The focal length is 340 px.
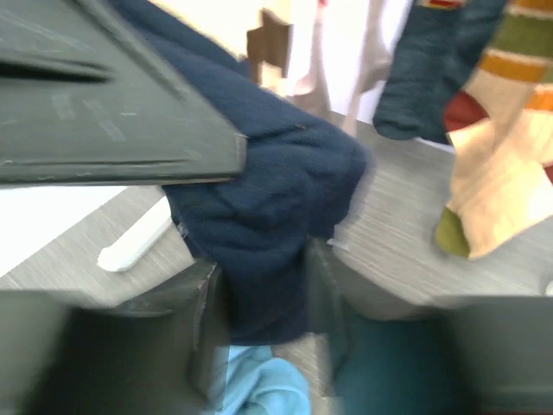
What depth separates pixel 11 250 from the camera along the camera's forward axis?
0.489 metres

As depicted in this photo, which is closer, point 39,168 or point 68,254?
point 39,168

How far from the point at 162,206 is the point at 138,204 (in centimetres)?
5.6

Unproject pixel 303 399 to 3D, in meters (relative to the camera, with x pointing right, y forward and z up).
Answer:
(0.022, 0.281, -0.161)

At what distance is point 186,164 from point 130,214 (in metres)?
0.456

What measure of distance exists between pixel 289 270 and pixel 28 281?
443 millimetres

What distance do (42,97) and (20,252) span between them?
515 mm

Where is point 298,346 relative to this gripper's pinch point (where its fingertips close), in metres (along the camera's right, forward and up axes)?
(0.025, 0.206, -0.128)

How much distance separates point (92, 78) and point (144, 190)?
485 millimetres

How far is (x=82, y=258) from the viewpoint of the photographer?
44.5cm

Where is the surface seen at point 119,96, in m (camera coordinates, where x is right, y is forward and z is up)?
(-0.036, 0.077, 0.025)

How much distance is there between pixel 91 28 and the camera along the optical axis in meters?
0.075

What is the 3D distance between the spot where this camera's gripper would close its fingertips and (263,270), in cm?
3.0

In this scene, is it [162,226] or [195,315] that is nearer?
[195,315]

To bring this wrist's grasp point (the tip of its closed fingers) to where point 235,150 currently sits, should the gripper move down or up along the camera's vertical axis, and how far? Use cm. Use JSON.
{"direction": "up", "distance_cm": 3.3}

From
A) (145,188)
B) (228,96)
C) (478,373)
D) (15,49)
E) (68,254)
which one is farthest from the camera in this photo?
(145,188)

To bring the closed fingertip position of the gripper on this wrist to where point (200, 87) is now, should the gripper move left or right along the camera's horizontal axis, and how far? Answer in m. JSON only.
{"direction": "left", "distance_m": 0.019}

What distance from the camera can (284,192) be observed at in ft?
0.345

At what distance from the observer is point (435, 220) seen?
467 mm

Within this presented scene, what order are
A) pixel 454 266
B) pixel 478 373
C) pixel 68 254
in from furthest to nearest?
pixel 68 254
pixel 454 266
pixel 478 373

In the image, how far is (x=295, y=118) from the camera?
0.346 ft

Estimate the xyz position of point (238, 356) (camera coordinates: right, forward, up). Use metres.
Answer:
(-0.034, 0.297, -0.132)

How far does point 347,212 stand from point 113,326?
0.100 metres

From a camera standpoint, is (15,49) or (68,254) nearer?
(15,49)

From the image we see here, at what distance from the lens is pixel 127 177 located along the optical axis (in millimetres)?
77

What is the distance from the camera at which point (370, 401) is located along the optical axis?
0.218 ft

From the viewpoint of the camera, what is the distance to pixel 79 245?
462mm
